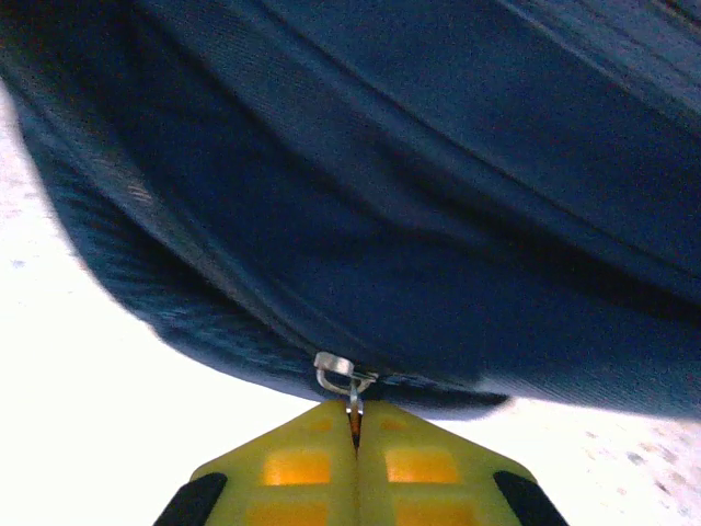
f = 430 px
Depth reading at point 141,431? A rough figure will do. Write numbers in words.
six inches
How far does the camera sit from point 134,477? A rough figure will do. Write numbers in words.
six inches
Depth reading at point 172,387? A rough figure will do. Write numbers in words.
six inches
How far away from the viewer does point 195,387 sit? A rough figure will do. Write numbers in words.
six inches
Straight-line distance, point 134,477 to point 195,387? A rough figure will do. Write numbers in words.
two inches
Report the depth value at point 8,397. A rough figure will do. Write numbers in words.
seven inches
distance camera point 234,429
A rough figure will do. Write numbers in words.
six inches
